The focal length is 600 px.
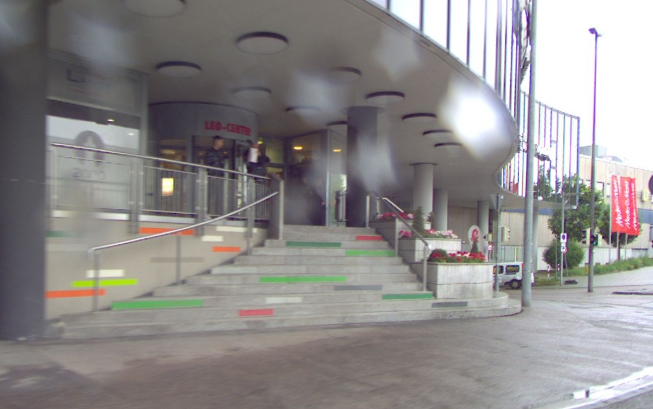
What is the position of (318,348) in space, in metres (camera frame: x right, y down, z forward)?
(-0.11, 1.96, 8.40)

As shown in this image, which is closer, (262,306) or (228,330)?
(228,330)

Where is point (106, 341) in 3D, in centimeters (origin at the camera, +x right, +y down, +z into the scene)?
(-312, 187, 808)

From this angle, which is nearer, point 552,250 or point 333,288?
point 333,288

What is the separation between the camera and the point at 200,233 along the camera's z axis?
1109 centimetres

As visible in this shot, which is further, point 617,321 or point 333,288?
point 617,321

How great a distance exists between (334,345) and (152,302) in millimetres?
3117

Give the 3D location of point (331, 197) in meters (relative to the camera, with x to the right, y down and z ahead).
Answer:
(0.10, -0.21, 19.12)

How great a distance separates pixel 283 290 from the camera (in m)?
11.3

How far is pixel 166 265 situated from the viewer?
34.3 ft

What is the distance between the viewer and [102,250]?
9.35 metres

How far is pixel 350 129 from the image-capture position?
1635cm

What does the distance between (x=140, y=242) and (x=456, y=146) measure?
1555 cm

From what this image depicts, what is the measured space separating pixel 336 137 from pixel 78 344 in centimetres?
1415

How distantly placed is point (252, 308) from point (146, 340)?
235 centimetres

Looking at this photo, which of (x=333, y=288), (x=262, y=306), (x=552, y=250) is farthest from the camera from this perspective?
(x=552, y=250)

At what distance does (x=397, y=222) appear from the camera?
14258mm

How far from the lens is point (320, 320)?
422 inches

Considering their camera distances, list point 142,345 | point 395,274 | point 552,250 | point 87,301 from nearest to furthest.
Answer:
point 142,345 → point 87,301 → point 395,274 → point 552,250

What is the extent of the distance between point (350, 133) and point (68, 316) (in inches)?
378

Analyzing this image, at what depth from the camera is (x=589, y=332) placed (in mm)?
11822

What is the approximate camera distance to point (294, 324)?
10337 mm

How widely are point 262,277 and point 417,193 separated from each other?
1633cm
